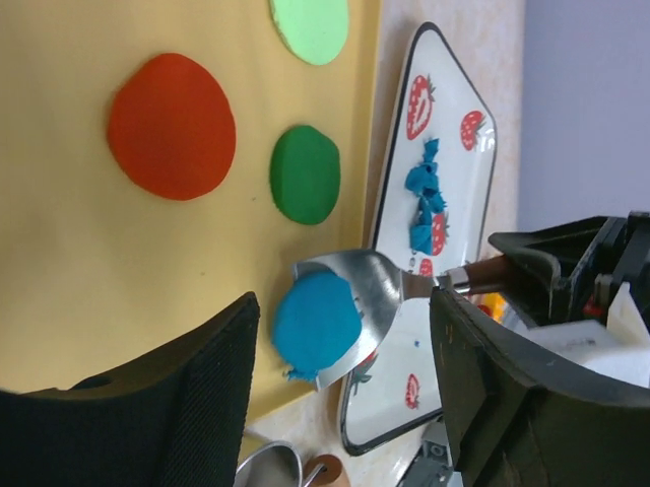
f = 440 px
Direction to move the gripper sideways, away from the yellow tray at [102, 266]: right.
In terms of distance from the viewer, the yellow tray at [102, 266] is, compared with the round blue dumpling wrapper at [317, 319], closer.
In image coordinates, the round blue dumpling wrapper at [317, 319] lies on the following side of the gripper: left.
